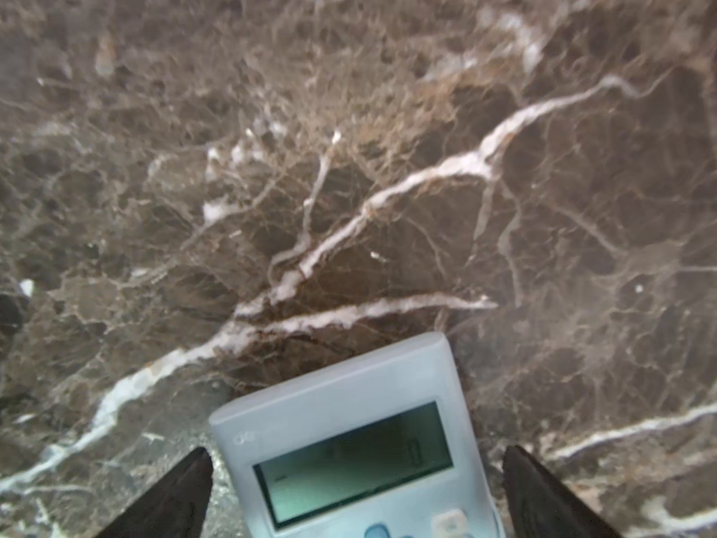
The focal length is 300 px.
Taking depth into account, pixel (5, 84) and pixel (233, 334) are 0.102 m apart.
A straight line from pixel (241, 431) to pixel (304, 317) would be 0.038 m long.
In camera coordinates, pixel (233, 334) has a depth of 0.105 m.
Looking at pixel (241, 431) and pixel (632, 284), the one further back is pixel (632, 284).
Pixel (304, 317) is at a depth of 0.106 m.
The estimated distance from pixel (477, 432) to pixel (329, 445) is 0.057 m.
